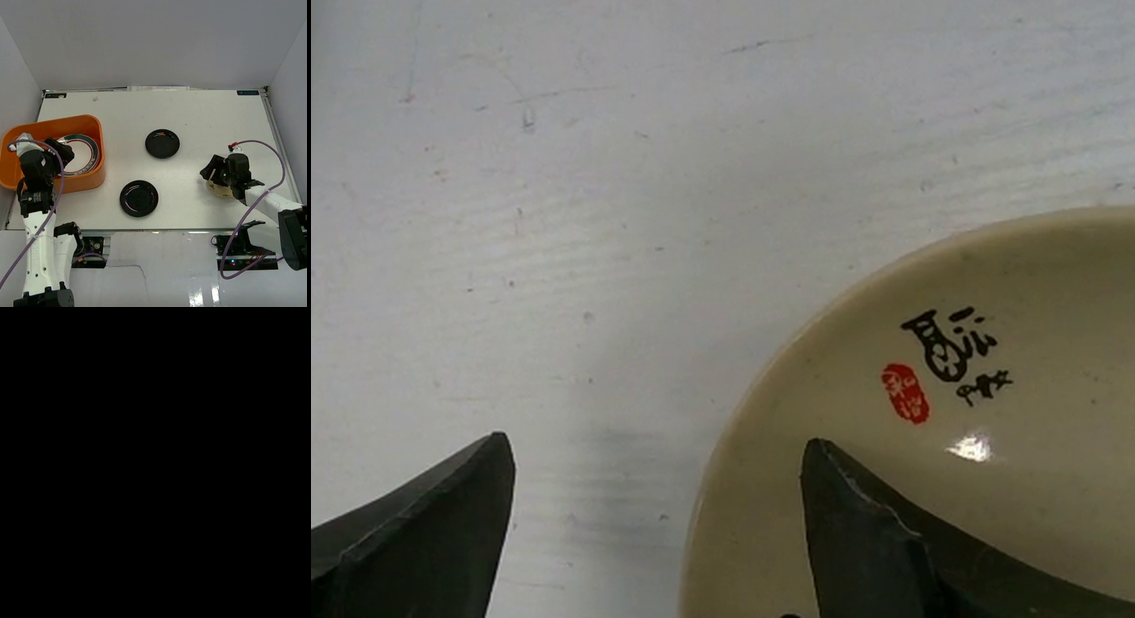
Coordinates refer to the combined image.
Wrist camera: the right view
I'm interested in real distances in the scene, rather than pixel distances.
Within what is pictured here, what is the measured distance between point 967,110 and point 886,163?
0.054ft

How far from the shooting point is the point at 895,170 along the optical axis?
0.142m

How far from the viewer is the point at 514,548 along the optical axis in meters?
0.184

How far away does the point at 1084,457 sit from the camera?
0.391 ft

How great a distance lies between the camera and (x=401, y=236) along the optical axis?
0.640ft

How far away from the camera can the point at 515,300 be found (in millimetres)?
180

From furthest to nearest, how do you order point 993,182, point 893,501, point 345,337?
1. point 345,337
2. point 993,182
3. point 893,501

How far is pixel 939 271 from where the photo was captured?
0.123m

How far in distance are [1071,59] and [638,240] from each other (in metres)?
0.089

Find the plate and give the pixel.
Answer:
(1065, 442)

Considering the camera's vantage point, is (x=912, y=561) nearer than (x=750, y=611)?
Yes

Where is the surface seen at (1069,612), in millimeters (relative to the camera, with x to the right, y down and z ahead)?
(31, 27, 65)

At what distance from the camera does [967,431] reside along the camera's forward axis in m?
0.126

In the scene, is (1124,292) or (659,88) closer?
(1124,292)

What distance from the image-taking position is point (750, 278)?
0.155 m

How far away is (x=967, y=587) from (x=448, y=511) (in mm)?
74

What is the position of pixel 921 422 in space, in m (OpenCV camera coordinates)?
(0.034, 0.020, 0.129)

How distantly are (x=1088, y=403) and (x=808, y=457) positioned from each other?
48 mm
